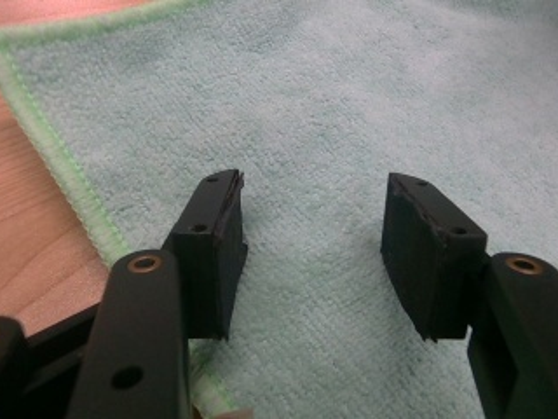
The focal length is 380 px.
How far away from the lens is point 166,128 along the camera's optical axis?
0.11 m

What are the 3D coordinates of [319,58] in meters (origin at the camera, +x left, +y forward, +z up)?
(-0.016, 0.144, 0.058)

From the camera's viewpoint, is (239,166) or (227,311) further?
(239,166)

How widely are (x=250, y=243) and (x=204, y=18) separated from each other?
9.2cm

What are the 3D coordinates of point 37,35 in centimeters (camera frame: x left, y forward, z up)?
(7.0, 11.2, 5.1)

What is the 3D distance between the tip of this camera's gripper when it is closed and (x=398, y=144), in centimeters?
4.2

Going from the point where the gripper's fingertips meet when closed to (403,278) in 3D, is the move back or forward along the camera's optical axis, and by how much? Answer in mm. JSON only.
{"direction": "back", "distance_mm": 20}

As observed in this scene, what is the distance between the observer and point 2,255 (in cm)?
10.1

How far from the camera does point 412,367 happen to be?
89 millimetres

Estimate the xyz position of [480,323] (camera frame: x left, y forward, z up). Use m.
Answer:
(-0.037, 0.069, -0.021)

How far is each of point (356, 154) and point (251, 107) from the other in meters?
0.04

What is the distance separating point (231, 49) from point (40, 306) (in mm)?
101

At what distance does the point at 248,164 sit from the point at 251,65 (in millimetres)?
45

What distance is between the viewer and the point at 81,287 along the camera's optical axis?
0.10 metres

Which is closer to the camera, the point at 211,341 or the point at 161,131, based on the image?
the point at 211,341

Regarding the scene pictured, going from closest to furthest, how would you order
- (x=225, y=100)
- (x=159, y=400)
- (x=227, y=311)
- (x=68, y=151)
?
1. (x=159, y=400)
2. (x=227, y=311)
3. (x=68, y=151)
4. (x=225, y=100)

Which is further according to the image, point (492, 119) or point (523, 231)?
point (492, 119)

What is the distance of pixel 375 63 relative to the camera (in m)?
0.15

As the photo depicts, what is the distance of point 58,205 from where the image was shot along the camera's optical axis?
4.13 inches

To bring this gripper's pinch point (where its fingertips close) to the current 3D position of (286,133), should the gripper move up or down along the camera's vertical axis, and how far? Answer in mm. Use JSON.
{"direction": "up", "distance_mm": 19}

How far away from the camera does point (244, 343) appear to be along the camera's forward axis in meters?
0.09

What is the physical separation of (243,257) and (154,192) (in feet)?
0.10

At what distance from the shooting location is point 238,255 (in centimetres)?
9.0

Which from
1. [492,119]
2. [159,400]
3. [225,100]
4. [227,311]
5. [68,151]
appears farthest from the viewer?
[492,119]

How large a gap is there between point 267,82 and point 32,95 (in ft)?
0.23

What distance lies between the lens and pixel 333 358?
8.8 centimetres

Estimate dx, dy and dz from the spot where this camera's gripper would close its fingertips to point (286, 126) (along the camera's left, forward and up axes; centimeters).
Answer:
(0.5, 1.4, 2.2)
